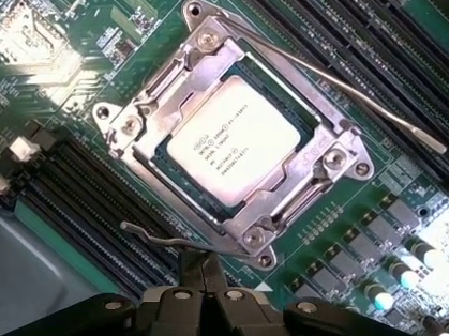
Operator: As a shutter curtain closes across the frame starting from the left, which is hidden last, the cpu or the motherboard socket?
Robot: The cpu
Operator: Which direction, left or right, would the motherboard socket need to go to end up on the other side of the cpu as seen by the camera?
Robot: Right
